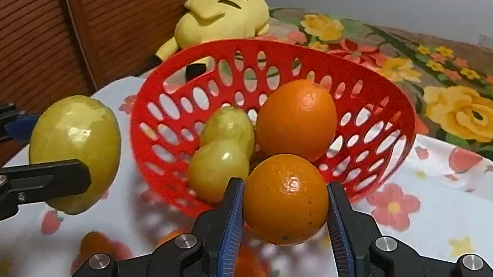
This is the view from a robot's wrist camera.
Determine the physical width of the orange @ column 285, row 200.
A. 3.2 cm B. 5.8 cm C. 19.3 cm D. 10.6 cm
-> A
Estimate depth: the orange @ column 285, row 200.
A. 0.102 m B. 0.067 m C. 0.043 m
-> A
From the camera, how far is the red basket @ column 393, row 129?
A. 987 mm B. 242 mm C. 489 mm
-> B
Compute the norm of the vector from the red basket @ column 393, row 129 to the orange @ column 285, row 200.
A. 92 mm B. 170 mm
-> B
